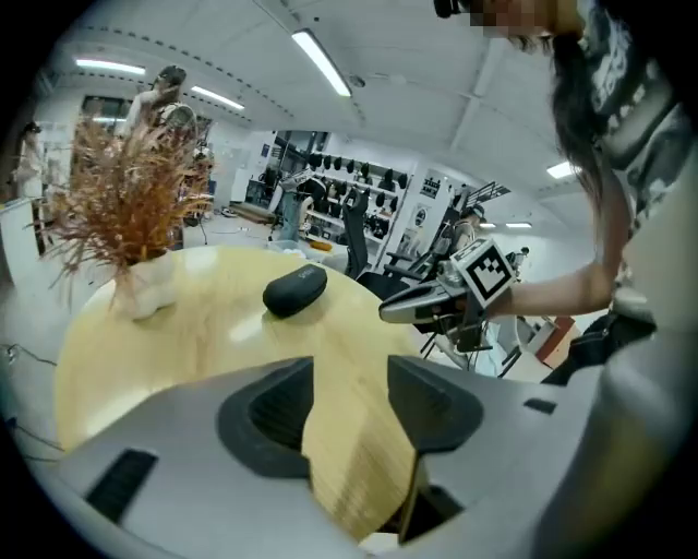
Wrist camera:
The distance between the lens and the surface at column 447, row 269 is 23.0 centimeters.
The estimated distance from the surface at column 351, row 409 to the surface at column 205, row 225 is 374.3 centimeters.
Of the surface at column 393, row 137 and the surface at column 465, row 312, the one farther from the camera is the surface at column 393, row 137.
The 3D distance between the surface at column 206, row 364 and the surface at column 393, row 137 comes to 414.4 centimeters.
